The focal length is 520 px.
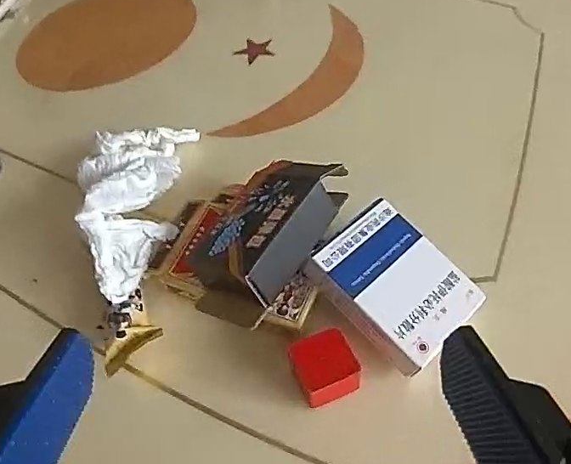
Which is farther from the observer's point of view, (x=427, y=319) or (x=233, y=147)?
(x=233, y=147)

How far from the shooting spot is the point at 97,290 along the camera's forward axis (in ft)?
1.051

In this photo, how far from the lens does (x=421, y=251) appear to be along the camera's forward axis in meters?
0.281

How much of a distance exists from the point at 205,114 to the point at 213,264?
0.593 feet

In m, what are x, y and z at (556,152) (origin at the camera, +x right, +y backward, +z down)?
(0.203, -0.350, -0.056)

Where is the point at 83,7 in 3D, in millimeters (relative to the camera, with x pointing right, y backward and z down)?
(-232, -529, -257)

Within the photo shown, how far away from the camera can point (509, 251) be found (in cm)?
30.9

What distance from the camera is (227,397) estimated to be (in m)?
0.276

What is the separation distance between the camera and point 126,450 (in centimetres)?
26.1

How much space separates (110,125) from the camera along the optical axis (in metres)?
0.407

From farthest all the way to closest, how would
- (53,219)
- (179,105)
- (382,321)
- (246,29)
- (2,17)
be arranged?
(2,17)
(246,29)
(179,105)
(53,219)
(382,321)

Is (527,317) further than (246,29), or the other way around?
(246,29)

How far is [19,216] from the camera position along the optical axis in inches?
14.24

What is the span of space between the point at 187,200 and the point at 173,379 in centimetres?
12.8

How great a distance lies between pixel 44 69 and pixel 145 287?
293mm

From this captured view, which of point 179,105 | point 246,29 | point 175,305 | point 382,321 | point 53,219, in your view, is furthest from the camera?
point 246,29

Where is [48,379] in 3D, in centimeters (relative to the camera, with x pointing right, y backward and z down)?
(-4.6, -9.2, 3.0)

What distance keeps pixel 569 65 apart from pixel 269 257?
34.4cm

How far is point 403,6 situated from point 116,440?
446 mm

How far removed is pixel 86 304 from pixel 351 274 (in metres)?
0.169

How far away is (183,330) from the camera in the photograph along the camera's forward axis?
301mm

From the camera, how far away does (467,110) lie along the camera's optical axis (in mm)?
381

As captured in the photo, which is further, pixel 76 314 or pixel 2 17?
pixel 2 17
